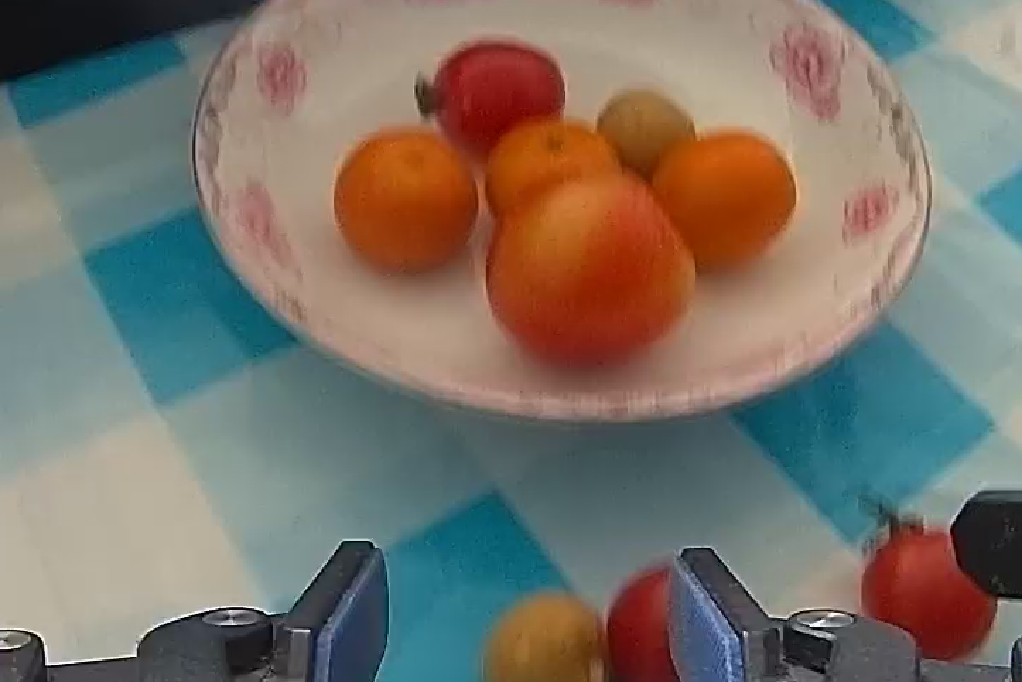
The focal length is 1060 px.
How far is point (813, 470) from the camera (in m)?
0.24
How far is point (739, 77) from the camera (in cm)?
30.1
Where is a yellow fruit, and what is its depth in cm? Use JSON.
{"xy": [549, 645], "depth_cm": 18.5}
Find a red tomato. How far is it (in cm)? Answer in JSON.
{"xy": [635, 620], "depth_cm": 19.1}
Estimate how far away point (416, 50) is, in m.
0.30
